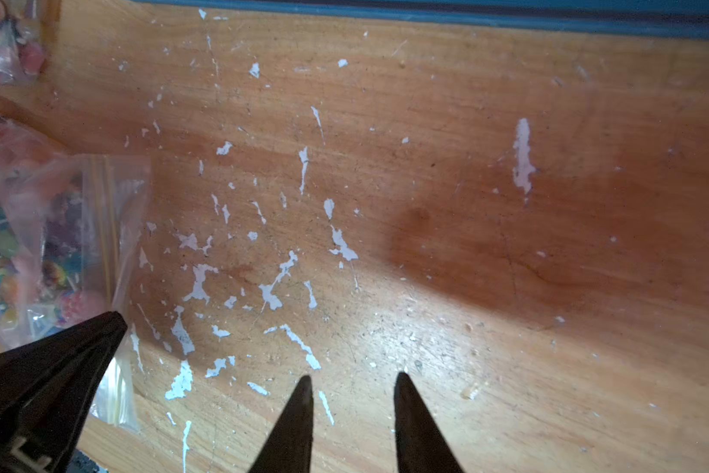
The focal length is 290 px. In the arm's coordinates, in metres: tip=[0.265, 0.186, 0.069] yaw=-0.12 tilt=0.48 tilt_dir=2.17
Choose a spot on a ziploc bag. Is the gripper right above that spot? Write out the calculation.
Ziploc bag: pixel (51, 219)
Going straight down, the gripper lands at: (393, 319)
Error right in the image: about -0.228 m
Error up in the image: about 0.041 m
Image right, in the arm's axes = (cos(yaw), sin(yaw)) = (cos(-0.12), sin(-0.12)) = (0.993, -0.120)
Image up, in the arm's axes = (-sin(yaw), cos(yaw)) = (0.120, 0.993)
Move = error right * image right + error up * image up = -0.228 * (0.993, -0.120) + 0.041 * (0.120, 0.993) = (-0.221, 0.068) m
Goal = tip + move = (0.265, 0.186) + (-0.221, 0.068) = (0.044, 0.254) m
Distance to move = sqrt((-0.221)^2 + 0.068^2) = 0.231 m
Lined up (within 0.02 m)? 0.231 >= 0.02, so no
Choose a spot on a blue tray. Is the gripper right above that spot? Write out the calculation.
Blue tray: pixel (564, 10)
Going straight down, the gripper lands at: (393, 319)
Error right in the image: about 0.065 m
Error up in the image: about 0.124 m
Image right, in the arm's axes = (cos(yaw), sin(yaw)) = (cos(-0.12), sin(-0.12)) = (0.993, -0.120)
Image up, in the arm's axes = (-sin(yaw), cos(yaw)) = (0.120, 0.993)
Move = error right * image right + error up * image up = 0.065 * (0.993, -0.120) + 0.124 * (0.120, 0.993) = (0.079, 0.115) m
Goal = tip + move = (0.265, 0.186) + (0.079, 0.115) = (0.344, 0.301) m
Distance to move = sqrt(0.079^2 + 0.115^2) = 0.140 m
Lined up (within 0.02 m)? 0.140 >= 0.02, so no
